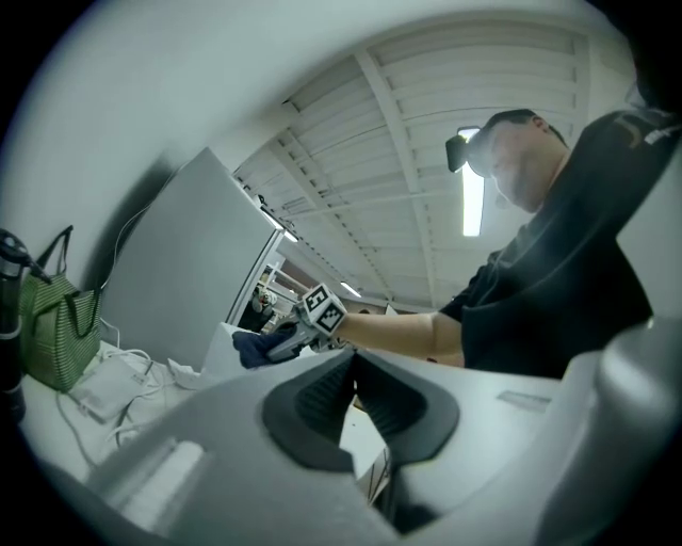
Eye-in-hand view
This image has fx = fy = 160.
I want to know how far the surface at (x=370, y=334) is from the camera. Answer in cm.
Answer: Approx. 34.0 centimeters
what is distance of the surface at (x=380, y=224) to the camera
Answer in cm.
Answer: Approx. 261.5 centimeters
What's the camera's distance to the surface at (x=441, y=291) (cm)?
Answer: Approx. 404.2 centimeters
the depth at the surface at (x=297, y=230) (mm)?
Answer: Approx. 3734 millimeters
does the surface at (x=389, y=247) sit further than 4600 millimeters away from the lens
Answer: No
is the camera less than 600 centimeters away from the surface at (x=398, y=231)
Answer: Yes
